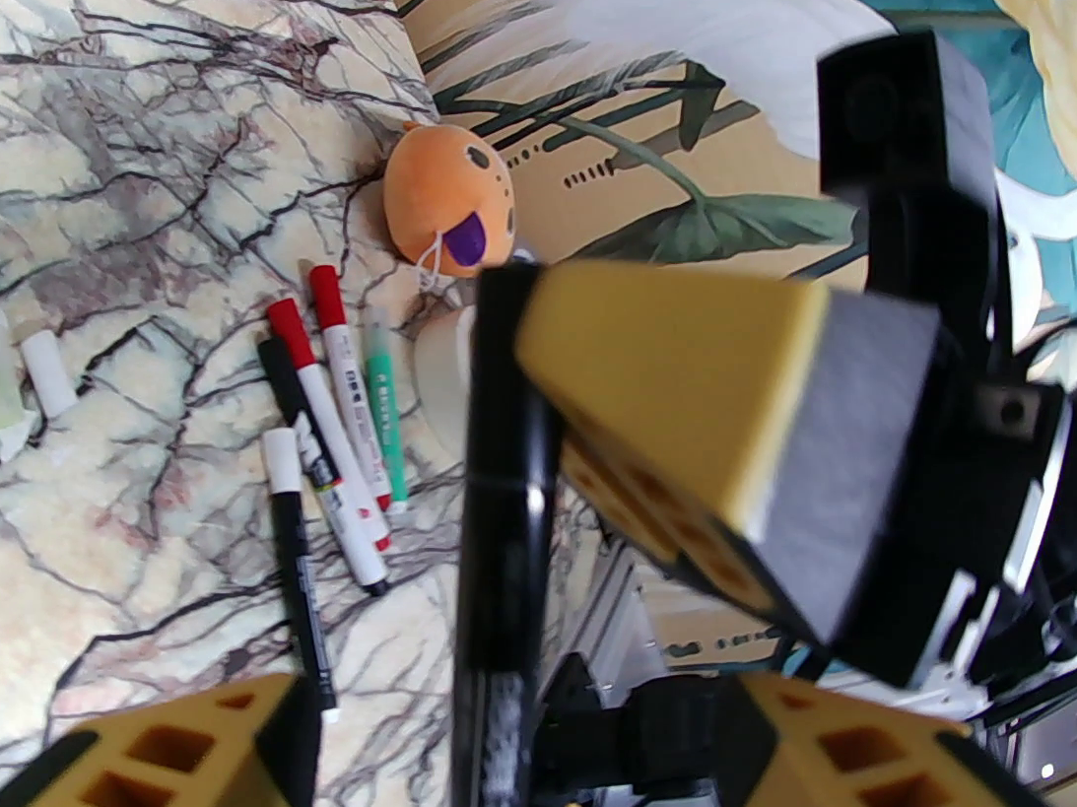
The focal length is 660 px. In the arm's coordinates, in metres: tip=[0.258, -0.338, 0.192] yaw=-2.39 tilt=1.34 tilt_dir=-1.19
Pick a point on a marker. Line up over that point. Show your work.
Marker: pixel (281, 453)
Spot straight below the gripper: (485, 686)
Error right in the picture ≈ 0.081 m, after correcting for the viewing angle (in raw pixels, the point is left of the landing spot)
Error up in the picture ≈ 0.141 m
Picture right, in the arm's axes = (cos(yaw), sin(yaw)) = (cos(-2.39), sin(-2.39)) = (-0.731, -0.683)
Picture up, in the arm's axes = (-sin(yaw), cos(yaw)) = (0.683, -0.731)
Move = error right · picture right + error up · picture up = 0.081 · (-0.731, -0.683) + 0.141 · (0.683, -0.731) = (0.037, -0.158) m
Goal = tip + move = (0.258, -0.338) + (0.037, -0.158) = (0.295, -0.496) m
Distance to move = √(0.037² + (-0.158)²) = 0.162 m
Lined up before the move (within 0.02 m)? 0.162 ≥ 0.02, so no
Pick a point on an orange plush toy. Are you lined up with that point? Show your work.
Orange plush toy: pixel (446, 183)
Spot straight below the gripper: (485, 686)
Error right in the picture ≈ 0.112 m, after correcting for the viewing angle (in raw pixels, the point is left of the landing spot)
Error up in the picture ≈ 0.344 m
Picture right, in the arm's axes = (cos(yaw), sin(yaw)) = (cos(-2.39), sin(-2.39)) = (-0.731, -0.683)
Picture up, in the arm's axes = (-sin(yaw), cos(yaw)) = (0.683, -0.731)
Move = error right · picture right + error up · picture up = 0.112 · (-0.731, -0.683) + 0.344 · (0.683, -0.731) = (0.153, -0.328) m
Goal = tip + move = (0.258, -0.338) + (0.153, -0.328) = (0.411, -0.666) m
Distance to move = √(0.153² + (-0.328)²) = 0.362 m
Lined up (within 0.02 m)? 0.362 ≥ 0.02, so no
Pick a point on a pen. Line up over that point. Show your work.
Pen: pixel (364, 562)
Spot straight below the gripper: (485, 686)
Error right in the picture ≈ 0.148 m, after correcting for the viewing angle (in raw pixels, the point is left of the landing spot)
Error up in the picture ≈ 0.110 m
Picture right, in the arm's axes = (cos(yaw), sin(yaw)) = (cos(-2.39), sin(-2.39)) = (-0.731, -0.683)
Picture up, in the arm's axes = (-sin(yaw), cos(yaw)) = (0.683, -0.731)
Move = error right · picture right + error up · picture up = 0.148 · (-0.731, -0.683) + 0.110 · (0.683, -0.731) = (-0.033, -0.181) m
Goal = tip + move = (0.258, -0.338) + (-0.033, -0.181) = (0.225, -0.519) m
Distance to move = √((-0.033)² + (-0.181)²) = 0.184 m
Lined up before the move (within 0.02 m)? 0.184 ≥ 0.02, so no
